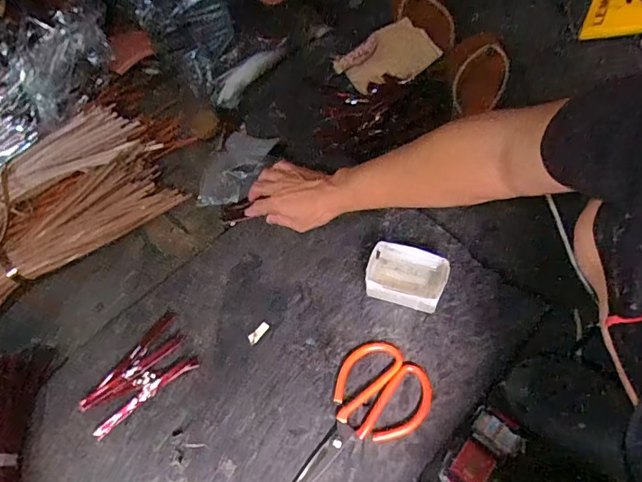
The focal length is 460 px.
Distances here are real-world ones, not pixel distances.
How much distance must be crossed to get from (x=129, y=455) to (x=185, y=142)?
0.526 meters

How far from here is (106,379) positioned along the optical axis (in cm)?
61.1

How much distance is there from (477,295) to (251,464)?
363 millimetres

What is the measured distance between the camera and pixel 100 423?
0.590m

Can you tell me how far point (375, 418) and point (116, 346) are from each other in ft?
1.186

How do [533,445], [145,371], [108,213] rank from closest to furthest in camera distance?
[533,445] < [145,371] < [108,213]

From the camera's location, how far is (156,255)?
2.349ft

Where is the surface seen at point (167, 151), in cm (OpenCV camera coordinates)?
(-27.3, -15.9, 82.4)

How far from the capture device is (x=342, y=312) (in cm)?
63.7

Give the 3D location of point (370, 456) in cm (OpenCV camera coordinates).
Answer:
(5.8, 25.5, 54.6)

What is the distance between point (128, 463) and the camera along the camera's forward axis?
1.866 ft

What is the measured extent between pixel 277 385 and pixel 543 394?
0.334m

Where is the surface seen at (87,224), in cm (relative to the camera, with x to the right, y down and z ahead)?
(-37.7, -2.6, 74.4)

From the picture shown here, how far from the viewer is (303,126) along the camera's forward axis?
85.3 centimetres

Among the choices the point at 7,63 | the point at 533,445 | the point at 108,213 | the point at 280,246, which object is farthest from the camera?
the point at 7,63

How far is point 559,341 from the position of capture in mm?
598

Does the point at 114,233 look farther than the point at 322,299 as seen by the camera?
Yes

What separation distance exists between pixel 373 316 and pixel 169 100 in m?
0.572

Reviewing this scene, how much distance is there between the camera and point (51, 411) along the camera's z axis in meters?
0.597

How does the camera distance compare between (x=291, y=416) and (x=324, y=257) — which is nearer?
(x=291, y=416)

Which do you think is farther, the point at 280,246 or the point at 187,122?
the point at 187,122

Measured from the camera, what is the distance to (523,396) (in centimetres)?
57.8

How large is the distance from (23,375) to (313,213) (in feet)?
1.427
